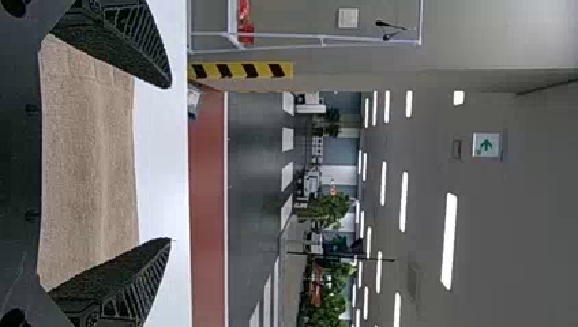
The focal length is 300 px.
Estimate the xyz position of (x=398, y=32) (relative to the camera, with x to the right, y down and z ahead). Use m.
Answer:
(0.668, -0.795, 1.789)

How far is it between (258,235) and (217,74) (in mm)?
3133

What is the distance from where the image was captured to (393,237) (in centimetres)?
695.6

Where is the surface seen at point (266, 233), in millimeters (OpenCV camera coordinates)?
(-406, 1279, 5283)

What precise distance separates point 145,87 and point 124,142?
92 millimetres

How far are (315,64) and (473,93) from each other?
2.35 meters

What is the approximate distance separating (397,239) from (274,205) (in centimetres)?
289.8

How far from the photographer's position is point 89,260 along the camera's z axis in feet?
1.02

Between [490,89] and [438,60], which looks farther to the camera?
[490,89]

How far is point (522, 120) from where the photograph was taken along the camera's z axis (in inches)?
97.31

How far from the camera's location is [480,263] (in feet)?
10.07

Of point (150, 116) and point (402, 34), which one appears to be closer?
point (150, 116)

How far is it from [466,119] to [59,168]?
4004 mm

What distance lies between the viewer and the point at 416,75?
2046mm

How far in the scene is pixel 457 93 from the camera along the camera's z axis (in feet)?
12.26

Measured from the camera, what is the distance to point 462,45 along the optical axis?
6.030ft

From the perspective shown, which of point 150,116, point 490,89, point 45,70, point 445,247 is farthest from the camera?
point 445,247

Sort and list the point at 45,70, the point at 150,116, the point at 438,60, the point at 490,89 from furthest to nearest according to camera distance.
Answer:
the point at 490,89 > the point at 438,60 > the point at 150,116 > the point at 45,70

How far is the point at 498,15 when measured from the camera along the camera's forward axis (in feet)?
5.90

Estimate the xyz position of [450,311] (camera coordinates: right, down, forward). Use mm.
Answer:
(2050, 1898, 3714)

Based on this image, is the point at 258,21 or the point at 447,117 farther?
the point at 447,117

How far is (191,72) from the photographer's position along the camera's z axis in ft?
7.01

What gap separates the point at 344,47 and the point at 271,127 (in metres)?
3.64
